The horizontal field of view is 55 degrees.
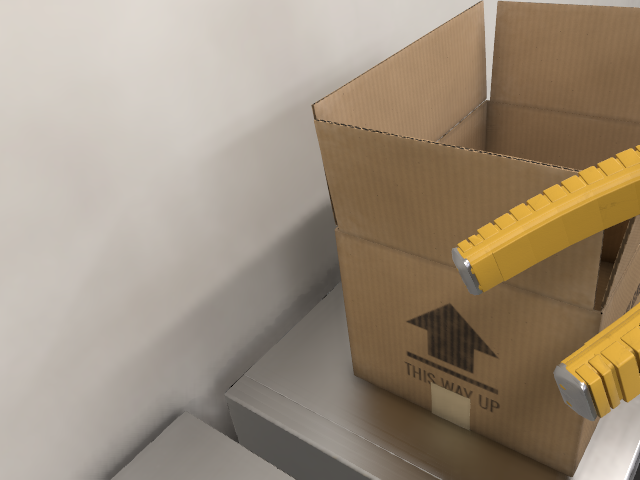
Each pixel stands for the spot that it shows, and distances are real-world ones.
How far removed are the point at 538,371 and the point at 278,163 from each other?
42.9 centimetres

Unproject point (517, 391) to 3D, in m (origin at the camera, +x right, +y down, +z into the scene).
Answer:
(0.199, 0.152, 0.614)

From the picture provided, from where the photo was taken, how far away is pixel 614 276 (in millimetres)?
484

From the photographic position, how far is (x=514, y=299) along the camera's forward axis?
21.83 inches

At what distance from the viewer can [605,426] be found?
680mm

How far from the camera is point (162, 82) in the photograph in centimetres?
64.5

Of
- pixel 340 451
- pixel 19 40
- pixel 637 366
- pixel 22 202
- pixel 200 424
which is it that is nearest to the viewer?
pixel 637 366

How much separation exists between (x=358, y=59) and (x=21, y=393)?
24.84 inches

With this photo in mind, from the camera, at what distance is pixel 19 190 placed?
552 millimetres

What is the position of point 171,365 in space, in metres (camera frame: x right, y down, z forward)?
(-0.187, 0.158, 0.768)

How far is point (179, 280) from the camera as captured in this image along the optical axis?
74.0 centimetres

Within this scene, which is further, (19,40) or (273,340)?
(273,340)

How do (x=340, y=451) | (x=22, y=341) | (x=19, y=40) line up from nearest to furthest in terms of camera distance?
(x=19, y=40)
(x=22, y=341)
(x=340, y=451)

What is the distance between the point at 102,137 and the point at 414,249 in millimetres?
327

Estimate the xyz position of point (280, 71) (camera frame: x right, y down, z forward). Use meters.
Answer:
(-0.051, -0.217, 0.785)

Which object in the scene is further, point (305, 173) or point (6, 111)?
point (305, 173)

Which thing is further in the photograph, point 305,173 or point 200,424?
point 305,173

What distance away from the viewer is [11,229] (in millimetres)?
556

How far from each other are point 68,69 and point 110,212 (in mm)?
149

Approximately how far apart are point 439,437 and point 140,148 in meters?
0.460

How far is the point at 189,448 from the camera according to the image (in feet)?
2.420

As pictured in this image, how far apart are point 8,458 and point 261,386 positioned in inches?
11.72

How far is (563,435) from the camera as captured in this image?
607mm
